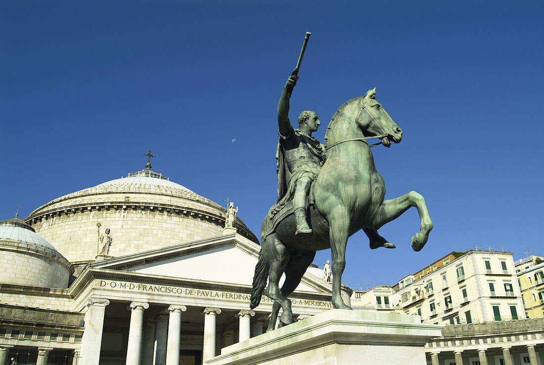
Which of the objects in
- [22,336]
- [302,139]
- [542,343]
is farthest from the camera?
[542,343]

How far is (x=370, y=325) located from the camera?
6480 mm

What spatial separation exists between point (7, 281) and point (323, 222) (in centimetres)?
3806

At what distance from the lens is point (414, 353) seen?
6793mm

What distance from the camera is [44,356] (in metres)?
33.2

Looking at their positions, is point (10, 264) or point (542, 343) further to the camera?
point (542, 343)

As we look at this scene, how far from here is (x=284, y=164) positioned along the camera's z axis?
9.45m

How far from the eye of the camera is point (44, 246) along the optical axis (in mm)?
41344

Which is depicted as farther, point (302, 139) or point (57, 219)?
point (57, 219)

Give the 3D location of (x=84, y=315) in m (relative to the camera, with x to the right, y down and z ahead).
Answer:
(-13.07, 9.29, 34.56)

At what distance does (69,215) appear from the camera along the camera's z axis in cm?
5181

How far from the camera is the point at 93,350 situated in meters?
30.8

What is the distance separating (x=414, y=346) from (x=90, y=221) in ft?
158

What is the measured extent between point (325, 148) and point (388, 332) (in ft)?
11.9

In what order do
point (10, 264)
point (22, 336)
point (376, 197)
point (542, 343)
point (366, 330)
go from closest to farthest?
point (366, 330) < point (376, 197) < point (22, 336) < point (10, 264) < point (542, 343)

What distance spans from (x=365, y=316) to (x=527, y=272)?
6825 cm

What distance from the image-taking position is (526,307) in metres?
64.2

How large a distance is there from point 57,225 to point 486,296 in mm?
47822

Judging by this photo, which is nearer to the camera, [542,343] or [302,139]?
[302,139]

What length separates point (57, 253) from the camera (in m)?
42.2

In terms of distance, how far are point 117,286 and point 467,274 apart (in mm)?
42389

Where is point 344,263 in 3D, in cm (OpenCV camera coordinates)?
(111, 124, 755)

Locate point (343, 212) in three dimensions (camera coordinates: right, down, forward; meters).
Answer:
(1.11, 0.46, 7.60)
